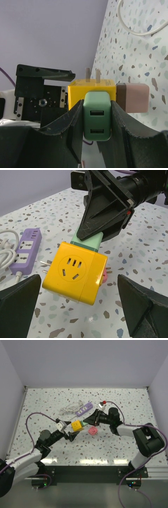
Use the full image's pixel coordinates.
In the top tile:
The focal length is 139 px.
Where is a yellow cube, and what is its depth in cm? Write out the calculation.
Position in the image: (75, 92)
Edges: (68, 95), (115, 86)
Size in the image = √((115 - 68)² + (95 - 86)²) = 48 px
Real size ≈ 5.9 cm
Depth = focal length · real size / size in the image = 139 · 5.9 / 48 = 17.1 cm
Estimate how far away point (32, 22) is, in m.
0.584
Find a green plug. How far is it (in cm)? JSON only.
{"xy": [96, 120], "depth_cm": 12.7}
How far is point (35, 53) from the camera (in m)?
0.654
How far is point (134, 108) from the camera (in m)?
0.191
